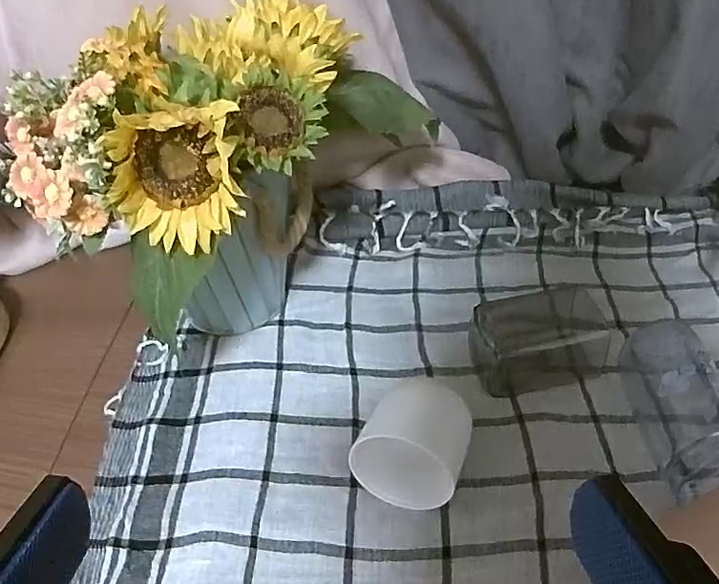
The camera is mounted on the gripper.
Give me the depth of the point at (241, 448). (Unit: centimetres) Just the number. 40.9
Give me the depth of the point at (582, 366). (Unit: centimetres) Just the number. 44.4
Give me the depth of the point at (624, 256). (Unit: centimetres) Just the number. 56.5
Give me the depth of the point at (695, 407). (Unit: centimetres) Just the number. 33.0
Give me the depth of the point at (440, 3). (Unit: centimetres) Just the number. 50.8
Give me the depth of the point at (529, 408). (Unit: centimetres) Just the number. 42.2
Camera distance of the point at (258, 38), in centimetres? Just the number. 39.7
